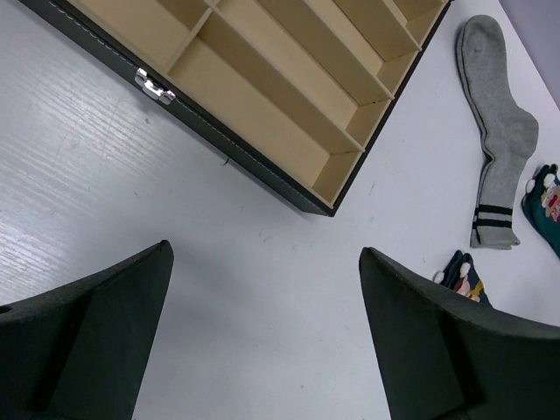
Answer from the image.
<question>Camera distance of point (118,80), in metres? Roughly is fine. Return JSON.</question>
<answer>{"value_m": 0.25}</answer>
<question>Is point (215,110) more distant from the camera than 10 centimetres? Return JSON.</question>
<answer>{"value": true}</answer>
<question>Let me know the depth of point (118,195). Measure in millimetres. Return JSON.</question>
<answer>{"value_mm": 258}</answer>
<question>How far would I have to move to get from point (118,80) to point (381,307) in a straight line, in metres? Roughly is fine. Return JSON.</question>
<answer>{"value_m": 0.24}</answer>
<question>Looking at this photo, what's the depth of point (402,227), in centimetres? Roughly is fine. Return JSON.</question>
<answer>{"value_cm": 40}</answer>
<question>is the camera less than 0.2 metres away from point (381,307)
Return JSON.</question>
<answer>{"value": true}</answer>
